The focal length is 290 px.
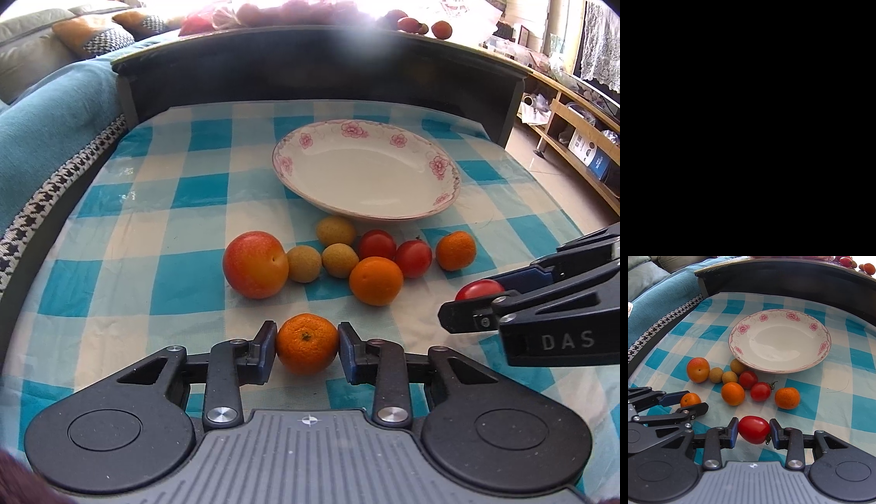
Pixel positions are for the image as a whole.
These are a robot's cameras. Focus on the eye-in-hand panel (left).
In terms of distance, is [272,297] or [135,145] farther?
[135,145]

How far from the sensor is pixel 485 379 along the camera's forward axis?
73 mm

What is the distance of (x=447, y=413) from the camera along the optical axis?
0.187 feet

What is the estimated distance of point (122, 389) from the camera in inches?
2.44

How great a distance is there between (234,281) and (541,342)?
16.5cm

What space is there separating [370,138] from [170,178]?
23.6 centimetres

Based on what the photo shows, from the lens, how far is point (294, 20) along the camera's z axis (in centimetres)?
26.9

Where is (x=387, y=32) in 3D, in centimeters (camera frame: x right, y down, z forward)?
(9.8, -29.1, 27.0)

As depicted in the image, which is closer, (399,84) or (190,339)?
(190,339)

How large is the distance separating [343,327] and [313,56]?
342 mm

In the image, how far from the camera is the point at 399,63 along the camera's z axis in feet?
1.056

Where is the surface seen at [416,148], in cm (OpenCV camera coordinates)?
(12.3, -13.1, 30.0)

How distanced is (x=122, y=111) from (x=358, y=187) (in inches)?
15.46

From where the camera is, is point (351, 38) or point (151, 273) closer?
point (151, 273)

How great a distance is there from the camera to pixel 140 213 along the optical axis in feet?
0.800

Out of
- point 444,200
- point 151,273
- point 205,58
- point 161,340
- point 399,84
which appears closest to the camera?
point 161,340

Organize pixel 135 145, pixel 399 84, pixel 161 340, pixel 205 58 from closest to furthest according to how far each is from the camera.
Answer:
1. pixel 161 340
2. pixel 205 58
3. pixel 135 145
4. pixel 399 84

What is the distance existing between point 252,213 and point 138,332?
140mm

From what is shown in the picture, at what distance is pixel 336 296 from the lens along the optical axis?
0.656ft

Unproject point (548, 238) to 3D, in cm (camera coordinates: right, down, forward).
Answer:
(26.2, -2.7, 23.5)

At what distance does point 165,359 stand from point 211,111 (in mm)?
350

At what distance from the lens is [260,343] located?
0.384 feet

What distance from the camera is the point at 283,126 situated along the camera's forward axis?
1.185ft
